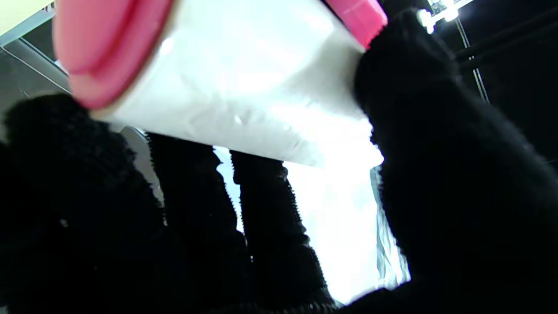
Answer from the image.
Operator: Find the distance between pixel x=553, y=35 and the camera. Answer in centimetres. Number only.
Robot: 276.0
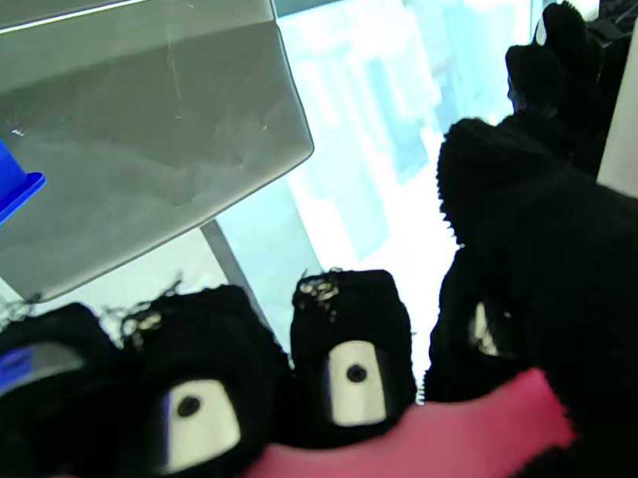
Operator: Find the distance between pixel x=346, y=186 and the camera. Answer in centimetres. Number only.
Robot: 59.7
